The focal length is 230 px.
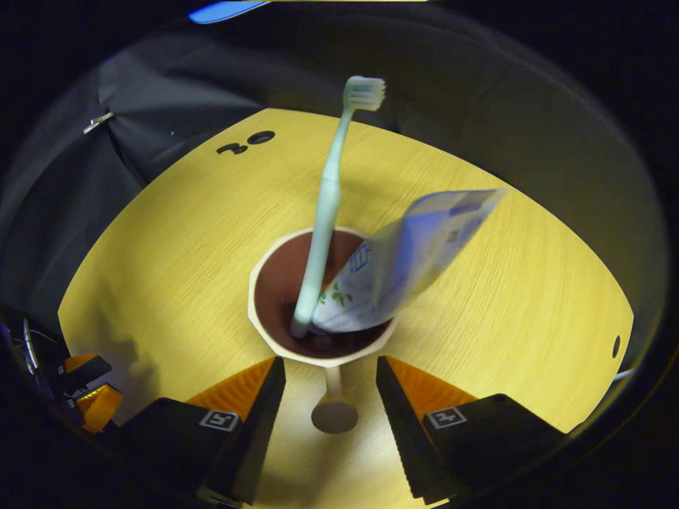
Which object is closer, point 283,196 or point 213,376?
point 213,376

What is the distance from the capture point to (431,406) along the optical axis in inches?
2.93

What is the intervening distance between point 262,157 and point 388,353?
1.215ft

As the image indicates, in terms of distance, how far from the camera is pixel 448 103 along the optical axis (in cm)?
22.0

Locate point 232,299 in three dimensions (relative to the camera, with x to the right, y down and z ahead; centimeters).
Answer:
(-11.2, 5.3, 21.7)

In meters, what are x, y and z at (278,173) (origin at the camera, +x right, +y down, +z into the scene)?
(-0.089, -0.137, 0.312)

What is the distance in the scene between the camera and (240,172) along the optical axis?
32.3 cm

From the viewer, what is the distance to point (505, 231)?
0.792 ft

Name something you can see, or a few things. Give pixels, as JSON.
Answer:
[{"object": "pale green toothbrush", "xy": [327, 212]}, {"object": "white-and-blue toothpaste tube", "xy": [411, 254]}, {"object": "cup", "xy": [327, 358]}]

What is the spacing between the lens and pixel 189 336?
0.639 ft

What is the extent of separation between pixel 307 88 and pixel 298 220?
0.334 metres

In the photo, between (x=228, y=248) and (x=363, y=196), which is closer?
(x=228, y=248)

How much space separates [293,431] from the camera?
0.478ft

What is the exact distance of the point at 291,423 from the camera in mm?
151

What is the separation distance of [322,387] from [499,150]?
40.2cm

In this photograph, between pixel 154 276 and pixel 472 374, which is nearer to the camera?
pixel 472 374

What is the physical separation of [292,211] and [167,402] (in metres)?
0.253

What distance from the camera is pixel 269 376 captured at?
0.355 feet
